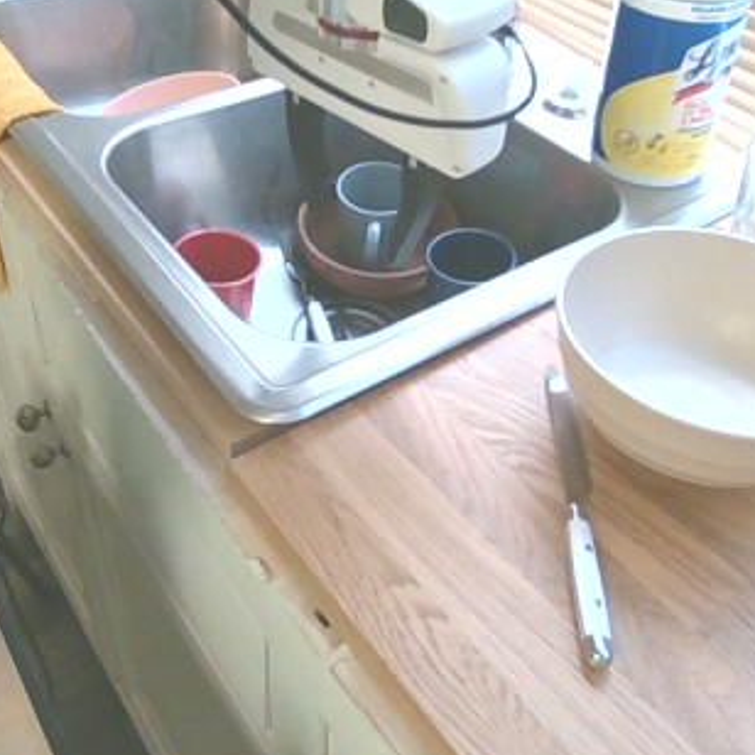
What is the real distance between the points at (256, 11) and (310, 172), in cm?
11.6
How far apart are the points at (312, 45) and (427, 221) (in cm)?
13.5
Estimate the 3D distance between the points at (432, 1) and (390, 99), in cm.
7.9
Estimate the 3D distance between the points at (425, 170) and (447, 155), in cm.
3.0
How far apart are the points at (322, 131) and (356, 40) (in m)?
0.110
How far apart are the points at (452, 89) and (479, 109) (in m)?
0.019
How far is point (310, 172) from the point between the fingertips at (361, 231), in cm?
5.4
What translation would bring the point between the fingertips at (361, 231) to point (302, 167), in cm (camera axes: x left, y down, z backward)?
4.1, -4.5, -0.1
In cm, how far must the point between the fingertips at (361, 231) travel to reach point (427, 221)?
6.2
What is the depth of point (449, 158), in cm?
55.9
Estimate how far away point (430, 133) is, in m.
0.562
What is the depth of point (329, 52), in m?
0.597
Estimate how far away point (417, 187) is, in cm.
59.8
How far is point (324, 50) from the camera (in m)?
0.600
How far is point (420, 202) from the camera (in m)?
0.602
